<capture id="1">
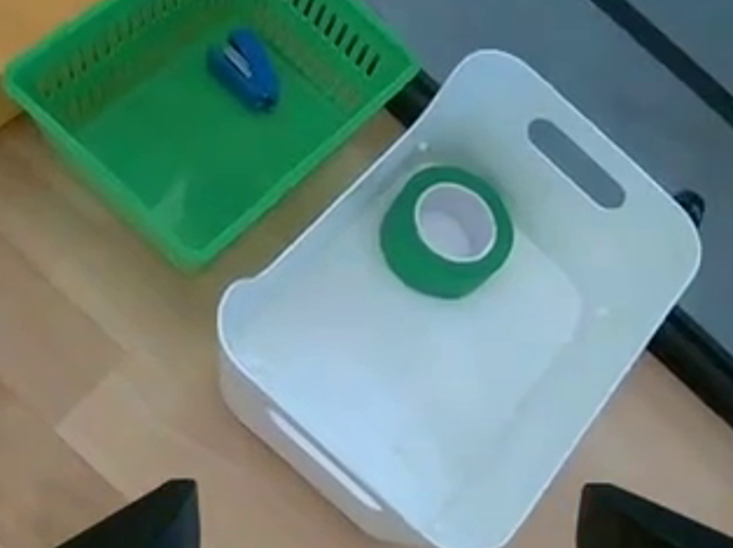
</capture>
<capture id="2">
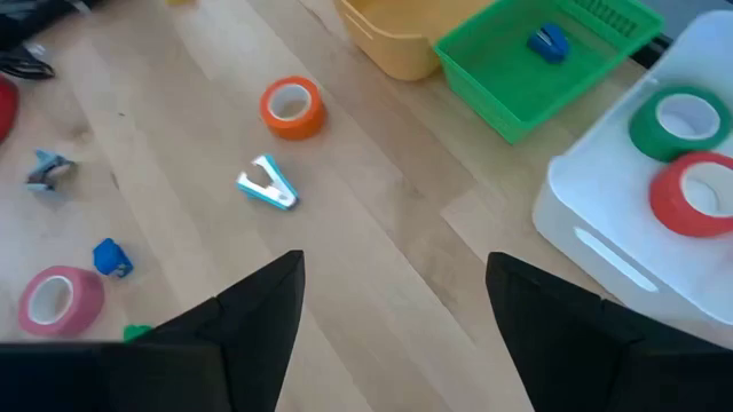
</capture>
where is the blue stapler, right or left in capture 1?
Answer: left
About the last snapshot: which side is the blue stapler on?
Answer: right
